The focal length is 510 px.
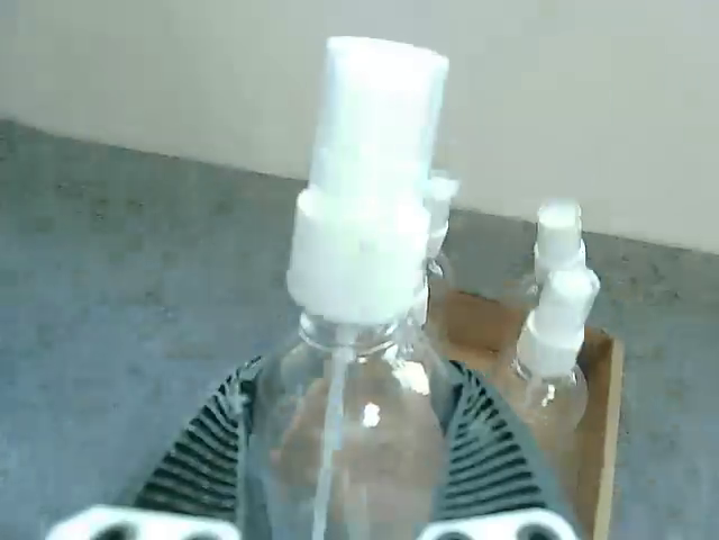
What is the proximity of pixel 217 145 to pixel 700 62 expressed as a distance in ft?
1.426

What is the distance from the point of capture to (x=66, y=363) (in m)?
0.341

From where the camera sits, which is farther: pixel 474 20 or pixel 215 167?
pixel 215 167

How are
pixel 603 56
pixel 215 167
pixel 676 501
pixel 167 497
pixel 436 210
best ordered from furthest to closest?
pixel 215 167 → pixel 603 56 → pixel 676 501 → pixel 436 210 → pixel 167 497

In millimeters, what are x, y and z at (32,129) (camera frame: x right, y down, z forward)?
(-419, -172, 621)

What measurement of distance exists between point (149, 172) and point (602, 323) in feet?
1.500

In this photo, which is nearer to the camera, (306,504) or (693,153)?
(306,504)

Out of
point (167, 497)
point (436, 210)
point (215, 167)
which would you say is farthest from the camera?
point (215, 167)

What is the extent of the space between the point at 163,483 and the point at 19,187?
0.558m

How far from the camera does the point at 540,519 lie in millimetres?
76

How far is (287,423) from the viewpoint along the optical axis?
99 mm

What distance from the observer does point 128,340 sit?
0.356m

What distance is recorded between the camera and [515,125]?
418 mm

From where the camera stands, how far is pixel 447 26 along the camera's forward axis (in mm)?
393

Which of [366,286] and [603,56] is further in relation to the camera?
[603,56]

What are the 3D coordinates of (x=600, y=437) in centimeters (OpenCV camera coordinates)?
(11.4, 8.4, 25.7)

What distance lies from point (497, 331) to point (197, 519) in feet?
0.904

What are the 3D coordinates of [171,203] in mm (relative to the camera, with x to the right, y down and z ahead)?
(-195, -65, 490)

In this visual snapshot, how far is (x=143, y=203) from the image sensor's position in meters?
0.491

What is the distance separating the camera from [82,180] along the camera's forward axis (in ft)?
1.725

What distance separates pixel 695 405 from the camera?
0.309 metres

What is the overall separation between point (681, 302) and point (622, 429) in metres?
0.134

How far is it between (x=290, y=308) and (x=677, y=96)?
32.2 centimetres
